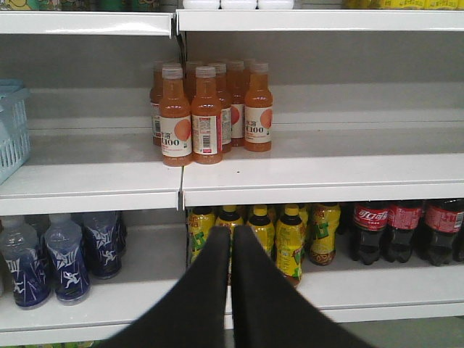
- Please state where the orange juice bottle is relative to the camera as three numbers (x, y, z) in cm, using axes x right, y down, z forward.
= [6.2, -14.3, 79.5]
